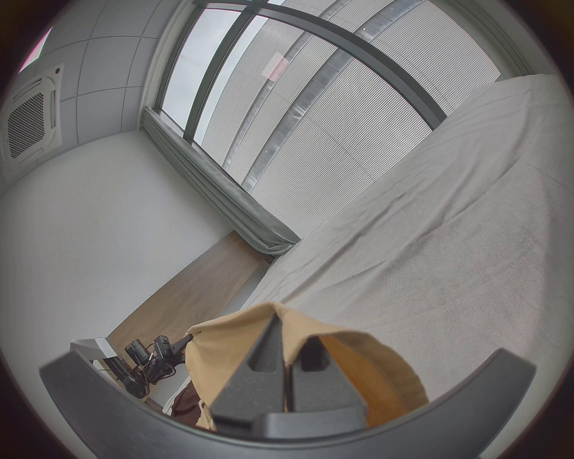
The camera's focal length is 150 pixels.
point x=242, y=128 camera depth - 110.6 centimeters
distance from camera to point x=214, y=134 - 122.0 centimeters
true distance point x=215, y=270 to point x=325, y=181 - 102.6 centimeters
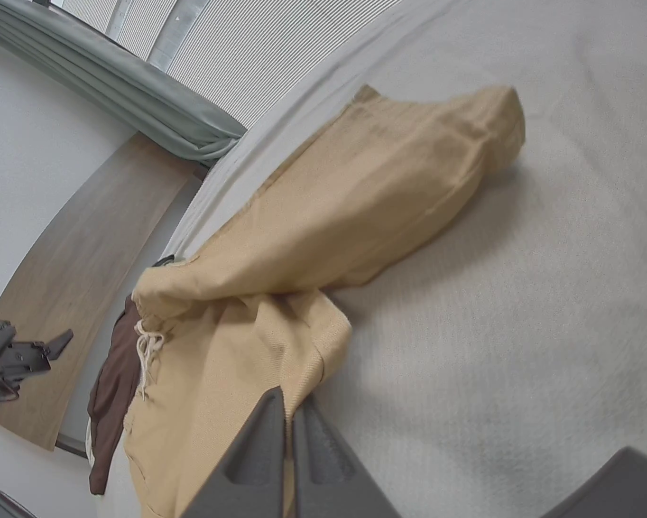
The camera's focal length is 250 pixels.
point x=392, y=188 camera depth - 8.6 centimeters
distance from camera to point x=153, y=237 - 91.0 centimeters
true distance point x=150, y=88 to point x=185, y=228 - 79.6 centimeters
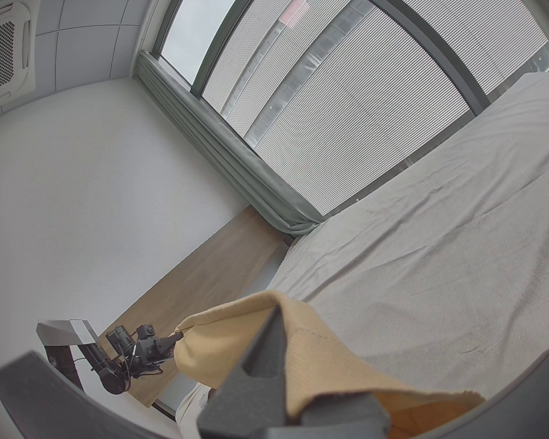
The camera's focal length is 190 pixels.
point x=348, y=69 camera depth - 85.1 centimeters
distance from camera to point x=294, y=221 - 145.0 centimeters
true distance point x=453, y=117 to point x=294, y=221 - 129.0 centimeters
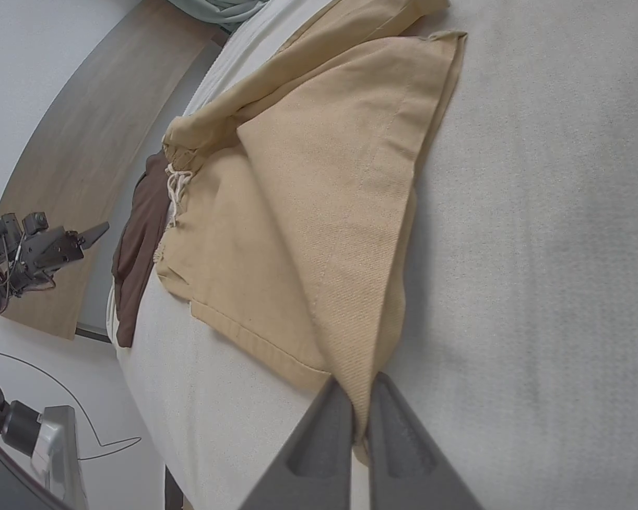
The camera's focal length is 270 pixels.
point x=379, y=90 camera depth - 12.3 centimeters
distance from camera to point x=477, y=424 - 7.3 centimeters
true distance point x=202, y=134 to point x=433, y=180 - 30.0 centimeters
